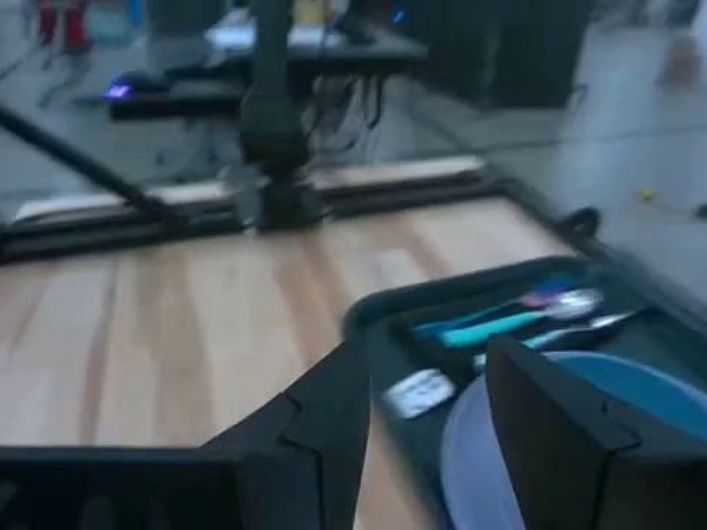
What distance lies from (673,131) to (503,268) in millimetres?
3974

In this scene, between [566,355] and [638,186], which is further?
[638,186]

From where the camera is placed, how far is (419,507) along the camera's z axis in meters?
0.339

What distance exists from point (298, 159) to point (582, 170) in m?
2.947

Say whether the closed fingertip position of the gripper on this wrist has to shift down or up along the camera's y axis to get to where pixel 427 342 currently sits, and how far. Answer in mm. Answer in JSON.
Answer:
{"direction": "down", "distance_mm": 58}

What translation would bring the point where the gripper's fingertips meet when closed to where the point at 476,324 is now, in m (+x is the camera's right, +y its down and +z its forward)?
(0.116, 0.046, 0.398)

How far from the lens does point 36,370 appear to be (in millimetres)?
480

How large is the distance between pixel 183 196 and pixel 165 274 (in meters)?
0.211

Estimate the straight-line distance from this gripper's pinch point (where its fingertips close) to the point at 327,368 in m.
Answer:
0.035

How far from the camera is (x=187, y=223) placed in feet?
2.299

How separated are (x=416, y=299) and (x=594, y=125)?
12.748 feet

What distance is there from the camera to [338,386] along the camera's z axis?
75 millimetres

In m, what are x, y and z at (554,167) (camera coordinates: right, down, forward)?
(1.375, -0.668, 3.110)

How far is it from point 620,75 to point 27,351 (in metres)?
5.547

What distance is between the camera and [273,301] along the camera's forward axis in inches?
22.60

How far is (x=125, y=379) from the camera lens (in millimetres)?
464

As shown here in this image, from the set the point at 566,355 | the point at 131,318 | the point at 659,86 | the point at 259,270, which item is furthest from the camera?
the point at 659,86

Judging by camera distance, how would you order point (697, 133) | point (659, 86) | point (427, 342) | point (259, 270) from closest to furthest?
point (427, 342), point (259, 270), point (697, 133), point (659, 86)

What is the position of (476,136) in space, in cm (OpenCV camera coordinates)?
(92.9, -96.6, 347.3)

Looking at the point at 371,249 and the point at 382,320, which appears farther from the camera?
the point at 371,249

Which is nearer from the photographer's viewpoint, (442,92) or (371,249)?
(371,249)

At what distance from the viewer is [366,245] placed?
0.694 m

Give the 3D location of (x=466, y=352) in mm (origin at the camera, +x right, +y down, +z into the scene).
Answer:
(113, 87, 458)

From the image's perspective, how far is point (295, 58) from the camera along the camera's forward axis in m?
1.239

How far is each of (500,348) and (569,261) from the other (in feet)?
1.848

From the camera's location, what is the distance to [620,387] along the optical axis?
344mm

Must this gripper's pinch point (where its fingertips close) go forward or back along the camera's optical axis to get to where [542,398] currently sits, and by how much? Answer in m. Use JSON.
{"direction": "back", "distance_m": 0.036}
